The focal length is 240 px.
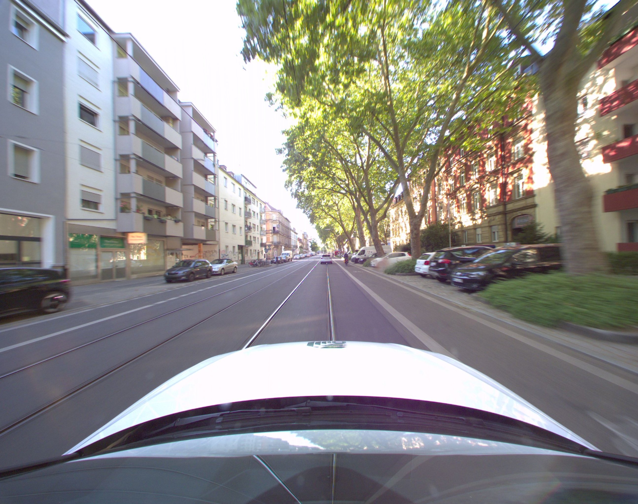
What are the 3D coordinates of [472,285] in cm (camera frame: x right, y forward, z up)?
(510, 817, -117)

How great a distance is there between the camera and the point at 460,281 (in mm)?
8539

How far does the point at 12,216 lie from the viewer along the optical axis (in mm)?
13059

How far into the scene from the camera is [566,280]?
18.1 ft

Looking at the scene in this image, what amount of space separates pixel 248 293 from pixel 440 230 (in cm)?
2586

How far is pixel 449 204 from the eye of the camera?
90.3 ft

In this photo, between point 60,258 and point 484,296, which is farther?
point 60,258

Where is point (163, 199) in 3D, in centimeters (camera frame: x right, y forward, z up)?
(-1352, 2013, 428)

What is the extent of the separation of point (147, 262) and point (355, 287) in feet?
62.3

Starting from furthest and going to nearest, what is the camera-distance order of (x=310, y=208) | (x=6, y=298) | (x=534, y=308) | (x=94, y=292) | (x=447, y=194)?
(x=310, y=208) → (x=447, y=194) → (x=94, y=292) → (x=6, y=298) → (x=534, y=308)

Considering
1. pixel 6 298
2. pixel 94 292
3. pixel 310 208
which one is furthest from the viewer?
pixel 310 208

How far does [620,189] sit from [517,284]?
13.6 m

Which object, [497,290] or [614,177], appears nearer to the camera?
[497,290]

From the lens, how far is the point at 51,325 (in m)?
6.07

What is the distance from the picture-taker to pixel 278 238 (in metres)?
75.8

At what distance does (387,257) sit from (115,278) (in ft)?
71.7

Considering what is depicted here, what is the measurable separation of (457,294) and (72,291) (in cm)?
1355

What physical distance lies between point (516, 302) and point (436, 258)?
5.60 meters

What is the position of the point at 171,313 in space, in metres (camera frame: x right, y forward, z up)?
(-4.16, 6.52, -1.70)

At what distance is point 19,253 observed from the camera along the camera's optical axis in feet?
43.0

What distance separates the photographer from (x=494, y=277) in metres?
7.97

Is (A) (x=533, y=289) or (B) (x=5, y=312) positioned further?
(B) (x=5, y=312)

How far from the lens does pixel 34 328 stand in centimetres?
602
